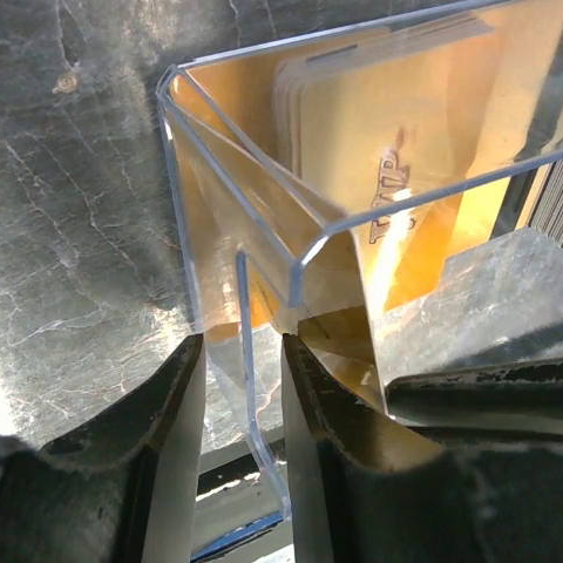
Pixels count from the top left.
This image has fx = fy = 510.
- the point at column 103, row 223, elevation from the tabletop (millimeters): 0
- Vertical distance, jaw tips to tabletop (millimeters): 17
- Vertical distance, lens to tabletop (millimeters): 104
